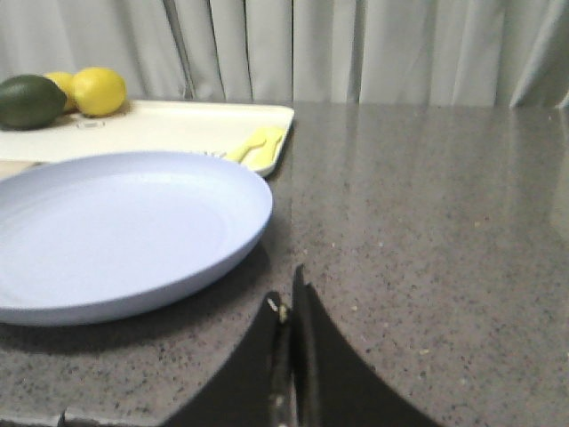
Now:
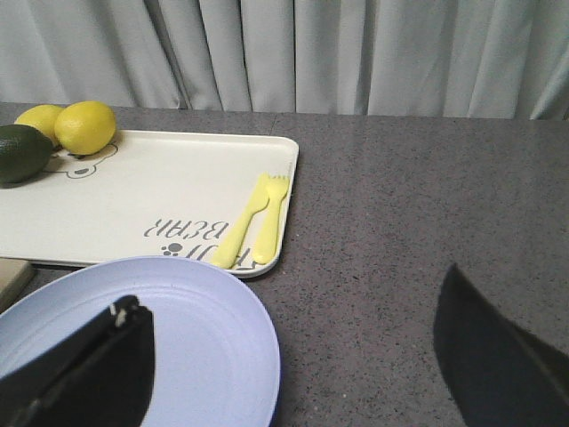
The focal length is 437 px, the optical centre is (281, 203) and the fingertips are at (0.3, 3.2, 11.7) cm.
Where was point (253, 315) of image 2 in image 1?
[249, 183]
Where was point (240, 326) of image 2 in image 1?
[235, 194]
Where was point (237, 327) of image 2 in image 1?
[233, 195]
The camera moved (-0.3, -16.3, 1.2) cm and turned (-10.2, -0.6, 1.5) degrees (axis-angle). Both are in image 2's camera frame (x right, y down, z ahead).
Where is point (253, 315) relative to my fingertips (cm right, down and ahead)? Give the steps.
In image 1: (249, 183)
Lens distortion: small
Corrected for the turn = (249, 183) rotated by (10.2, 0.6, -1.5) degrees = (251, 104)
Parallax in y = 104 - 315 = -211 px
Pixels from centre = 104 - 203 = -99 px
Depth = (focal length * move down - pixels from centre * move ahead) / parallax = (437 * (-16.3) - (-99) * 1.2) / (-211) = (-7123.1 - (-118.8)) / (-211) = -7004.3 / (-211) = 33.2 cm
Right of the camera = (x - centre x) * depth / focal length = (253 - 281) * 33.2 / 437 = -2.1 cm
Down from the camera = (y - centre y) * depth / focal length = (315 - 203) * 33.2 / 437 = 8.5 cm
From the fingertips = (right, down, depth) - fingertips = (-2.1, 8.5, 33.2) - (0.3, 3.2, 11.7) = (-2.4, 5.3, 21.5) cm
Between the fingers? no
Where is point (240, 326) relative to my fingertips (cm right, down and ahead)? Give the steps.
In image 1: (235, 194)
Lens distortion: small
Corrected for the turn = (235, 194) rotated by (10.2, 0.6, -1.5) degrees = (238, 116)
Parallax in y = 116 - 326 = -210 px
Pixels from centre = 116 - 203 = -87 px
Depth = (focal length * move down - pixels from centre * move ahead) / parallax = (437 * (-16.3) - (-87) * 1.2) / (-210) = (-7123.1 - (-104.4)) / (-210) = -7018.7 / (-210) = 33.4 cm
Right of the camera = (x - centre x) * depth / focal length = (240 - 281) * 33.4 / 437 = -3.1 cm
Down from the camera = (y - centre y) * depth / focal length = (326 - 203) * 33.4 / 437 = 9.4 cm
From the fingertips = (right, down, depth) - fingertips = (-3.1, 9.4, 33.4) - (0.3, 3.2, 11.7) = (-3.4, 6.2, 21.7) cm
Between the fingers? no
